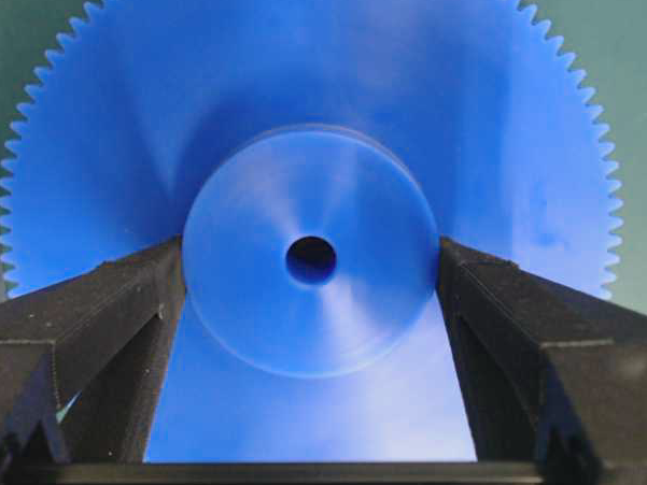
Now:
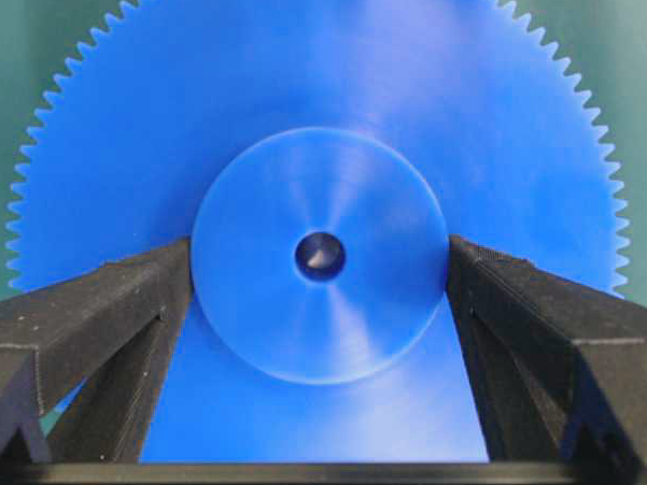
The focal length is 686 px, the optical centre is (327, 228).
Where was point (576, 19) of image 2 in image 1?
out of view
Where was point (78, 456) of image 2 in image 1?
on the gripper
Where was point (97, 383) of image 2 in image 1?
on the gripper
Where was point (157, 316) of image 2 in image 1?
on the gripper
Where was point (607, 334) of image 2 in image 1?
on the gripper
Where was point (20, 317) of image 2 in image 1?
on the gripper
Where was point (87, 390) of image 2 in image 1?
on the gripper
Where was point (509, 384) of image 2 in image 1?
on the gripper
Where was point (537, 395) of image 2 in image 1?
on the gripper
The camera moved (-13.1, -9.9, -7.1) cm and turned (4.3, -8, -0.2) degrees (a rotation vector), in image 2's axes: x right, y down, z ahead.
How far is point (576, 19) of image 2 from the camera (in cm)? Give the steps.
In image 1: out of view, so can't triangulate
Depth ≈ 23.5 cm
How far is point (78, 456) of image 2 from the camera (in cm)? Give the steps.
In image 1: it moves with the camera, so can't triangulate
Depth ≈ 12.2 cm
